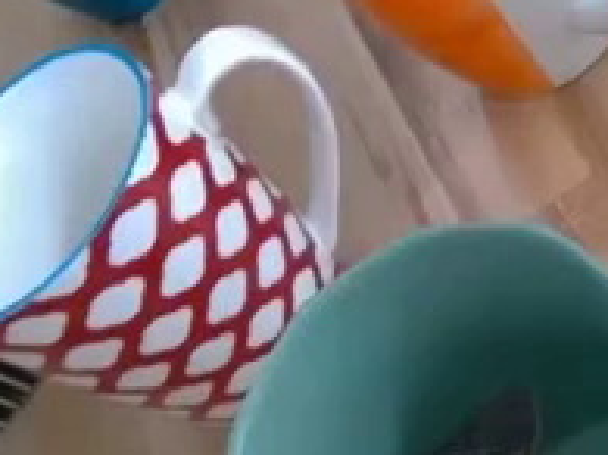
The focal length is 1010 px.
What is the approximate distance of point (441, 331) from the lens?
218 millimetres

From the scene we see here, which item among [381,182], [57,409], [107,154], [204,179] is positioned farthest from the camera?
[57,409]

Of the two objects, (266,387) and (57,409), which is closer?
(266,387)

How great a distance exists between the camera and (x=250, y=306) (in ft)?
0.94

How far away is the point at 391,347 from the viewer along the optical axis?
0.22 meters

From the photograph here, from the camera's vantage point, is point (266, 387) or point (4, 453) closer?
point (266, 387)

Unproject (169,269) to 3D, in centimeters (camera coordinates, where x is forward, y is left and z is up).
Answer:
(26.5, 3.1, -1.1)

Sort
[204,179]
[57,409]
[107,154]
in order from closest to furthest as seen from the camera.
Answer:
1. [204,179]
2. [107,154]
3. [57,409]

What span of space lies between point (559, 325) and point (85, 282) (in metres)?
0.11

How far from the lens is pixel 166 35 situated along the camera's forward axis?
0.49 m

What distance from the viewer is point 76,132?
0.31 m

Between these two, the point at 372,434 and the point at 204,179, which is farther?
the point at 204,179

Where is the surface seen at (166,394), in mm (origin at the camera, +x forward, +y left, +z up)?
(295, 36, -46)

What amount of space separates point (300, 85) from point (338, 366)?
0.327 ft

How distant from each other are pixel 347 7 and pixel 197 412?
0.19 metres

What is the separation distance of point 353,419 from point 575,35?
148 millimetres

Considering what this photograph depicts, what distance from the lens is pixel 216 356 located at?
28.8cm

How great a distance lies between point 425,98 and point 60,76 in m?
0.12

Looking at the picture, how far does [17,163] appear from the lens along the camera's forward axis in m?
0.31

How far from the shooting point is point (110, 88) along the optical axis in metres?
0.29

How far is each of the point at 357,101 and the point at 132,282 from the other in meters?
0.15

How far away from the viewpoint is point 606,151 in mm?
305

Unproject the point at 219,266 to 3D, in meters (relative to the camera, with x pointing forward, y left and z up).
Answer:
(0.275, 0.020, -0.010)
